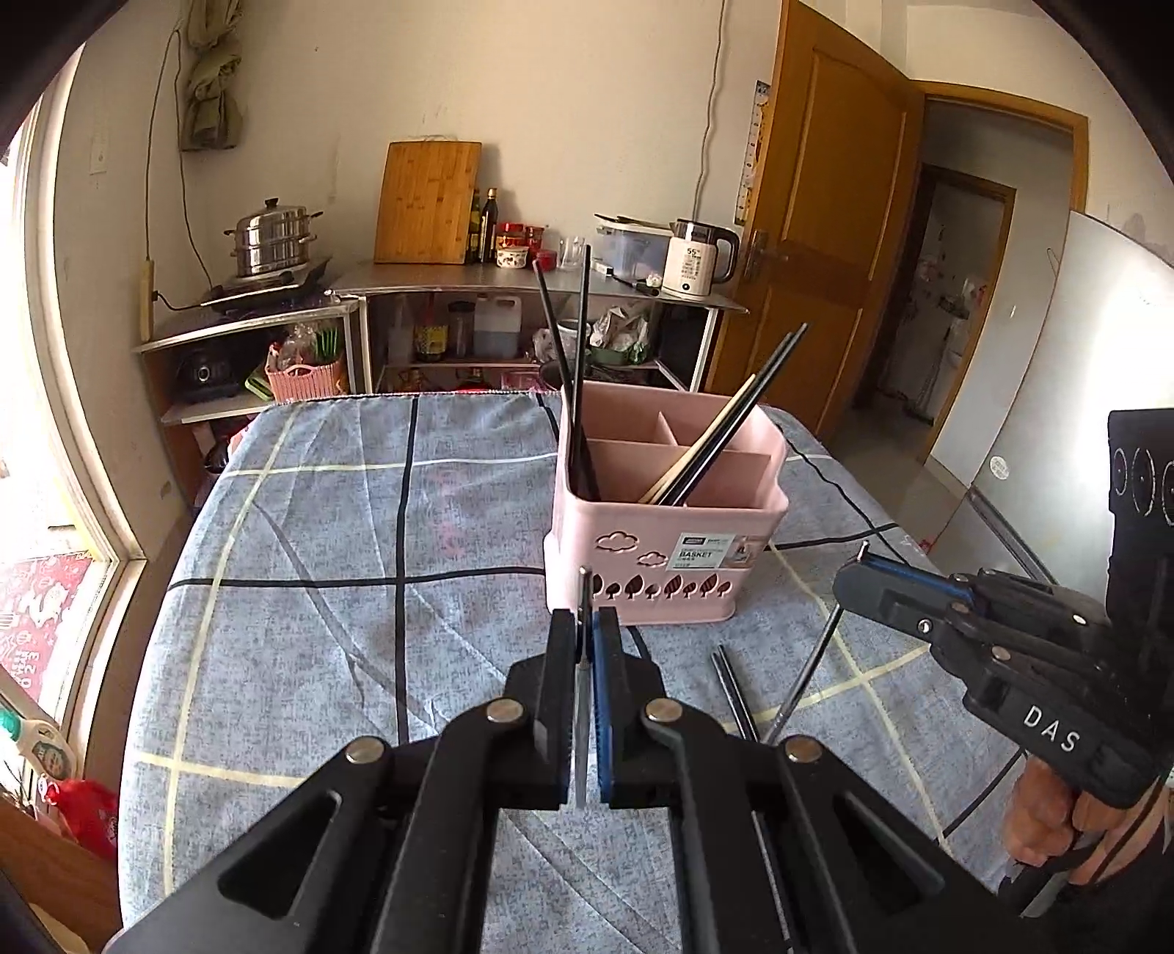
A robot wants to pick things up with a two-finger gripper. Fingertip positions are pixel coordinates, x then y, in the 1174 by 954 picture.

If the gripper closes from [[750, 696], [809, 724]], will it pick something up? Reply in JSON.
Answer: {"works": true}

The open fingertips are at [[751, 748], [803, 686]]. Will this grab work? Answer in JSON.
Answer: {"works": true}

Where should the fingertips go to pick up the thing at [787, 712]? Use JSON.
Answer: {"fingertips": [[756, 710], [803, 721]]}

